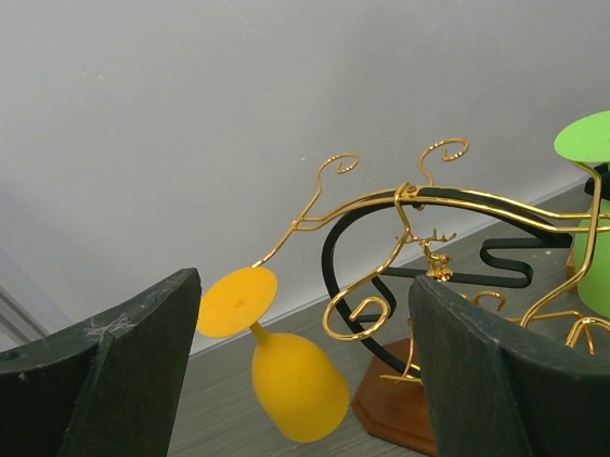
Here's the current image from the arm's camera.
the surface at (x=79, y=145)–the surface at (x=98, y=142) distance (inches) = 0.9
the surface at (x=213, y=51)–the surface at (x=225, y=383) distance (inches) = 18.4
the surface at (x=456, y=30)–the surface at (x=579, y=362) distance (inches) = 23.3
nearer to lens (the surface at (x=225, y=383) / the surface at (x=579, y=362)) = surface at (x=579, y=362)
